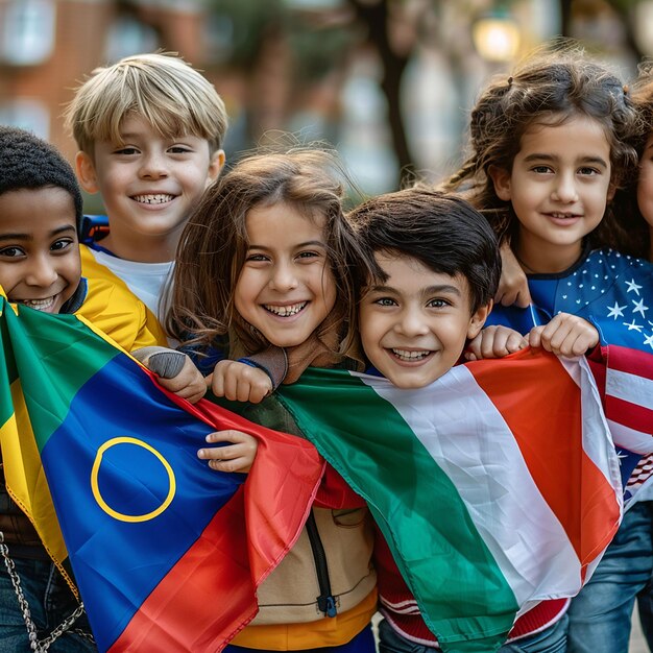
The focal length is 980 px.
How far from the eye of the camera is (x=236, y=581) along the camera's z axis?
2674mm

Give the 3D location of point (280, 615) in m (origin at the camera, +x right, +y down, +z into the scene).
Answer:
(-0.13, 0.81, 2.73)

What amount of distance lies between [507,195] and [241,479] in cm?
127

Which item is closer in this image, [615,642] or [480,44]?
[615,642]

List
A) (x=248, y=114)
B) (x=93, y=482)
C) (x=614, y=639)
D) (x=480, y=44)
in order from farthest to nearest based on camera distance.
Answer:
1. (x=248, y=114)
2. (x=480, y=44)
3. (x=614, y=639)
4. (x=93, y=482)

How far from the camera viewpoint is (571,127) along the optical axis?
2990 mm

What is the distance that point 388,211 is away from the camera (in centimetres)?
282

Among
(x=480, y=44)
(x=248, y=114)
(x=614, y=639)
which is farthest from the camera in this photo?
(x=248, y=114)

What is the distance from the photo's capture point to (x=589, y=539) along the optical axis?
2.76 metres

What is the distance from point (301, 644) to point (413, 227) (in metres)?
1.22

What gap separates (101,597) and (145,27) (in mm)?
13919

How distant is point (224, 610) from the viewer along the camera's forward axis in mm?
2645

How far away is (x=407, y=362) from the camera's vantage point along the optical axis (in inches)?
109

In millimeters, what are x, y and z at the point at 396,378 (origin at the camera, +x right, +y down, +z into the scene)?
(199, 146, 2760)

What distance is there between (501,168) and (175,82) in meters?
1.14

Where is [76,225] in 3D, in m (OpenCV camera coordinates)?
(-0.72, -0.29, 2.83)

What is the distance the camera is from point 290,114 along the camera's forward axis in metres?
23.4

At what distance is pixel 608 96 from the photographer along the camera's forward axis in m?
3.04

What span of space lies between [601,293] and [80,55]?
962 inches

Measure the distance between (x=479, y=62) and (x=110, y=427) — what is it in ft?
52.8

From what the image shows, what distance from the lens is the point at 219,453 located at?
8.75 ft

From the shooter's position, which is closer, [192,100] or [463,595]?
[463,595]

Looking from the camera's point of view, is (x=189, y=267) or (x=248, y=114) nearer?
(x=189, y=267)
